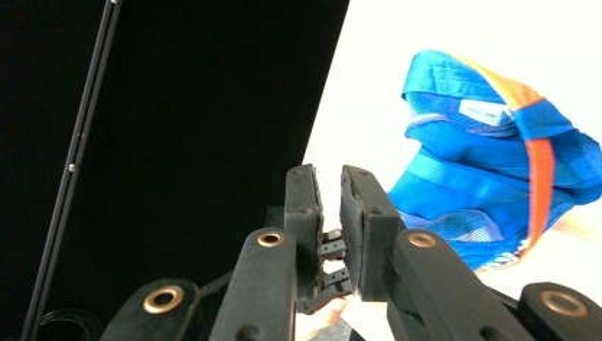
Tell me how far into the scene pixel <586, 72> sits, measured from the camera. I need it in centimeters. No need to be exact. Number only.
29
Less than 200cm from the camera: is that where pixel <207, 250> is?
Yes
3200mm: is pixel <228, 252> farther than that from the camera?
No
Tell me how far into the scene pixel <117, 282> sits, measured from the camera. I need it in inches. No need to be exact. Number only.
44
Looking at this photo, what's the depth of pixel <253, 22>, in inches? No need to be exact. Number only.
40
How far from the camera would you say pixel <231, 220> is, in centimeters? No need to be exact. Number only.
123
